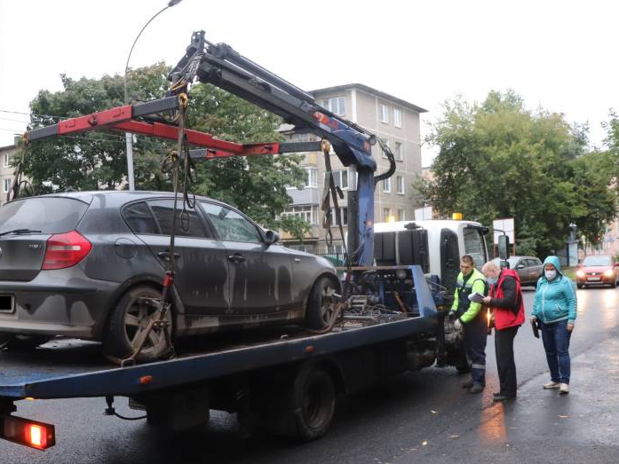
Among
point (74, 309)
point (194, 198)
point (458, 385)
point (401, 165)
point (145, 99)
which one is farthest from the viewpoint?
point (401, 165)

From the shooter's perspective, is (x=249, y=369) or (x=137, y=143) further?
(x=137, y=143)

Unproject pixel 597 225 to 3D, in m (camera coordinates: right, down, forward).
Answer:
(19.93, -0.44, 49.21)

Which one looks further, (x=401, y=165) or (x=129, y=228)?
(x=401, y=165)

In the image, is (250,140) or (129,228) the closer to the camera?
(129,228)

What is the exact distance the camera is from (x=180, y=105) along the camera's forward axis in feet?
16.9

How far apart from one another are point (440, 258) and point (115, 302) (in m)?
7.09

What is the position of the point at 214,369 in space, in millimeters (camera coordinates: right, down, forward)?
(-696, 1006, 5062)

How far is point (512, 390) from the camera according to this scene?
8202 mm

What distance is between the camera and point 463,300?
358 inches

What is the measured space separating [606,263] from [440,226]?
2073cm

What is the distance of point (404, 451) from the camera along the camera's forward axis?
20.2 feet

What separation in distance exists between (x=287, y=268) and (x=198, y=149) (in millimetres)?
2182

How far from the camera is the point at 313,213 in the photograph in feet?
151

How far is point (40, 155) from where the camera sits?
28902mm

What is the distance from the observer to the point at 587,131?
60.1 m

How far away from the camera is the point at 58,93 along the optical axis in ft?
97.1

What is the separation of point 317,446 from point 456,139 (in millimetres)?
40521

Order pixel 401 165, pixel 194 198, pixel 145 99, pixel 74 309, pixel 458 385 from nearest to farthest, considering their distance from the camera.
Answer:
1. pixel 74 309
2. pixel 194 198
3. pixel 458 385
4. pixel 145 99
5. pixel 401 165

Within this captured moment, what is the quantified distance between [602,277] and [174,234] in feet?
90.1

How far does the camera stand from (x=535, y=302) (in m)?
8.93

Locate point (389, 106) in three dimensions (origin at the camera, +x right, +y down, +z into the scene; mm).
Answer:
(5886, -9264, 51584)

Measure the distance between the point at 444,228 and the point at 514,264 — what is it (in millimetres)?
17174
